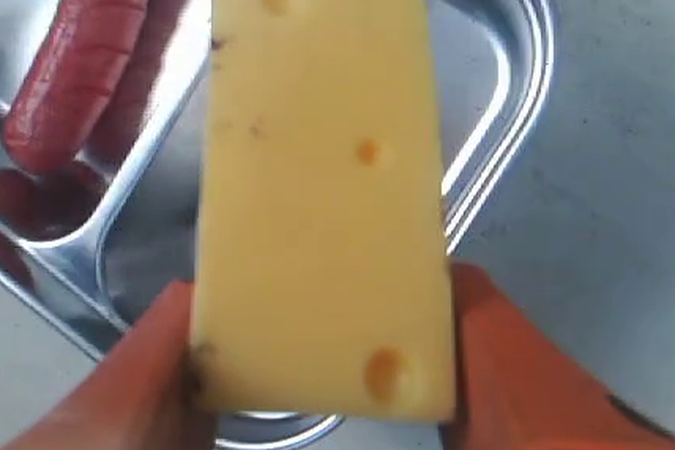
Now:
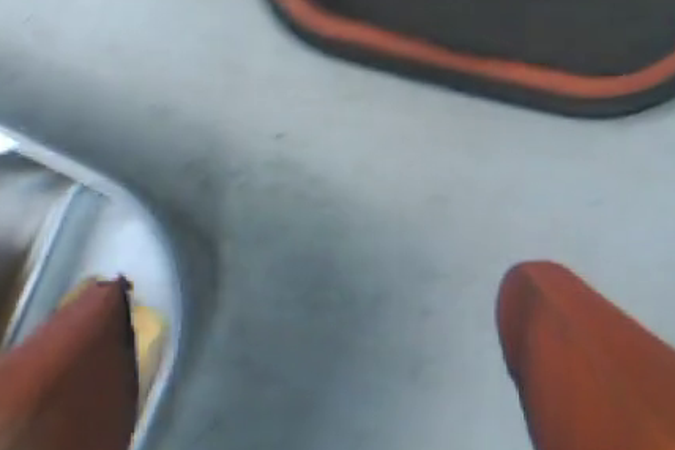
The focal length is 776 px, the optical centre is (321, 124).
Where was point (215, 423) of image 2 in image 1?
[481, 232]
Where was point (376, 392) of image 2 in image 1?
[671, 228]
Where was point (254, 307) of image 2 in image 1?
[546, 120]
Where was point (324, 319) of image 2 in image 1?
[624, 144]
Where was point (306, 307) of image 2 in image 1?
[606, 128]
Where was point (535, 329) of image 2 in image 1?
on the gripper
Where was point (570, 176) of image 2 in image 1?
out of view
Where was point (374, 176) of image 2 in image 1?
out of view
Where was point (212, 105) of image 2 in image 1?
out of view
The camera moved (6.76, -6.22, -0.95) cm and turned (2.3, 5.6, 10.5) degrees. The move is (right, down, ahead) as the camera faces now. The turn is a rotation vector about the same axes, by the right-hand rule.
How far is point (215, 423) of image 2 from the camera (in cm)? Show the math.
Same point in image 1: (481, 232)
Lens distortion: small
Corrected for the turn = (481, 232) rotated by (-2.3, -5.6, -10.5) degrees = (424, 238)
Shift in x = 424 - 215 = 209 px
Pixels from centre = 424 - 321 = 103 px
Depth = (focal length * move right - pixels from centre * move ahead) / shift = (776 * 6.76 - 103 * (-0.95)) / 209 = (5245.76 - (-97.85)) / 209 = 5343.61 / 209 = 25.6 cm
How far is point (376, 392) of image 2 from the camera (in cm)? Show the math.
Same point in image 1: (671, 228)
Lens distortion: small
Corrected for the turn = (671, 228) rotated by (-2.3, -5.6, -10.5) degrees = (600, 198)
Shift in x = 600 - 376 = 224 px
Pixels from centre = 600 - 321 = 279 px
Depth = (focal length * move right - pixels from centre * move ahead) / shift = (776 * 6.76 - 279 * (-0.95)) / 224 = (5245.76 - (-265.05)) / 224 = 5510.81 / 224 = 24.6 cm
